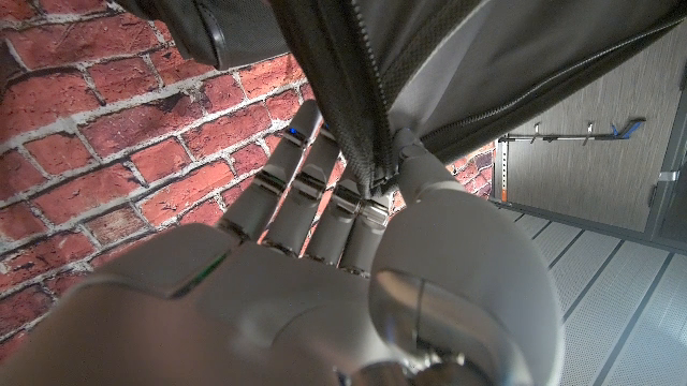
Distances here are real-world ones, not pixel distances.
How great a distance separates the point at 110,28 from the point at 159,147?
0.193 m

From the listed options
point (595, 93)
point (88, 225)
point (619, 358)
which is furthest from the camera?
point (595, 93)

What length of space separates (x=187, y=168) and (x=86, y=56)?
216 millimetres

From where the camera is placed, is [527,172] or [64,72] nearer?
[64,72]

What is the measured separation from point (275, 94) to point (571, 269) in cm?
203.1

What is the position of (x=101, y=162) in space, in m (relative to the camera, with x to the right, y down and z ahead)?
(-0.436, -0.064, 0.423)

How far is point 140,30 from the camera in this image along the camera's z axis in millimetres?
437

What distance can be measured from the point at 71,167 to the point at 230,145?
25.9 cm

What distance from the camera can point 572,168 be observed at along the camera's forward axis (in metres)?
1.787

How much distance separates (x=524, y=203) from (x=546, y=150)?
0.526 metres

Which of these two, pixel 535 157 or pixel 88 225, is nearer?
pixel 88 225

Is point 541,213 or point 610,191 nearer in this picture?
point 610,191

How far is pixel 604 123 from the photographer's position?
1538mm

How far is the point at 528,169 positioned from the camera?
81.48 inches

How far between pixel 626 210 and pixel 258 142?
2.370 metres

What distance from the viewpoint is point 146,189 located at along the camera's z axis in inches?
18.30

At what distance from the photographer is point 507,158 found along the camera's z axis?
2.186 meters

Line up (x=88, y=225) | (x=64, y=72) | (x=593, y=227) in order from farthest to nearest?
1. (x=593, y=227)
2. (x=88, y=225)
3. (x=64, y=72)

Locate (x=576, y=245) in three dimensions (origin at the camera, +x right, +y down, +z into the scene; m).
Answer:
(1.669, 0.295, 1.741)

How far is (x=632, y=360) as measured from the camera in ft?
3.598

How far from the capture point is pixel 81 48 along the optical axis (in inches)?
15.62

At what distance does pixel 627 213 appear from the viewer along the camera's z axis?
1.633 metres

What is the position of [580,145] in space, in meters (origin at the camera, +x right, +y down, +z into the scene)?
(1.645, -0.367, 1.691)
